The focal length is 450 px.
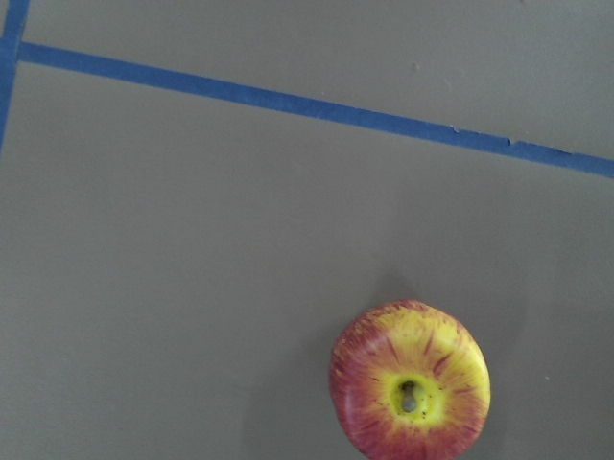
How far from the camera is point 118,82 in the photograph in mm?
225

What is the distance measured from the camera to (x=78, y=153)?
0.22m

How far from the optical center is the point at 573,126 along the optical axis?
244mm

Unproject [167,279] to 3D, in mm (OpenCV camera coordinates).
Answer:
(-72, 24, 229)

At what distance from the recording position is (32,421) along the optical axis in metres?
0.23

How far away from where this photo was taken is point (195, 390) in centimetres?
23.1

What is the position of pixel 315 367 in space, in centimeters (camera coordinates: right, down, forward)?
(0.4, 7.1, 23.6)

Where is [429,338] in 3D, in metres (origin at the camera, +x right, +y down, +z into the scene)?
(0.051, 0.044, 0.186)

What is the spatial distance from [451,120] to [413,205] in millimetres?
50

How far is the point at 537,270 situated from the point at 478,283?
3.4 cm

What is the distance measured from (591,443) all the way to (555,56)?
216 mm

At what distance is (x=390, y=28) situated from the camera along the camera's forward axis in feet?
0.77

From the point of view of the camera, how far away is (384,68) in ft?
0.77

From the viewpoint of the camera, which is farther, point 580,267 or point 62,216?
point 580,267

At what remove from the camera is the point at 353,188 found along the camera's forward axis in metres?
0.24

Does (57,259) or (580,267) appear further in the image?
(580,267)

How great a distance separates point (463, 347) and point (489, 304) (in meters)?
0.07

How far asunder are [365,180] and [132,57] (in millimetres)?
134

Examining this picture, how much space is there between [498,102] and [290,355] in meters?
0.18

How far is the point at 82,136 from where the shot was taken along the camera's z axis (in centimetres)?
22.4
